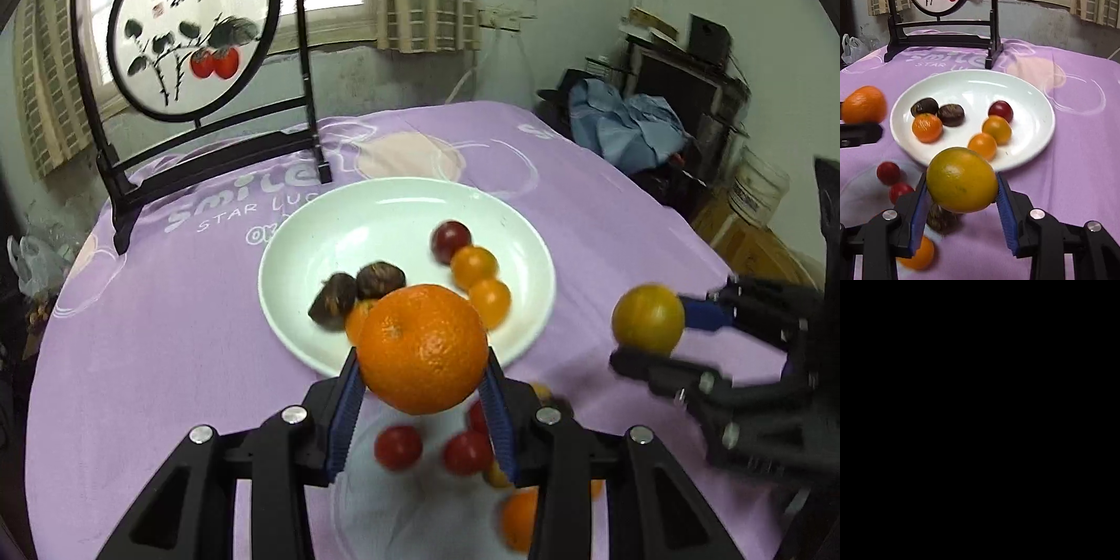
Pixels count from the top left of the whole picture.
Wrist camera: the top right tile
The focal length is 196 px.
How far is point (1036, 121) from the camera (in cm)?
29.7
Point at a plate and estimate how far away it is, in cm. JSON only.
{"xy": [1031, 105], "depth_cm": 32.3}
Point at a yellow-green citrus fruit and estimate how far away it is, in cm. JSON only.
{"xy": [962, 180], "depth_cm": 9.7}
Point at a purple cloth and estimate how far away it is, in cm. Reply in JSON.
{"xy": [1110, 175], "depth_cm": 20.9}
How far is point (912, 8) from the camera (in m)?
1.116
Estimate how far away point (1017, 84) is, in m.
0.358
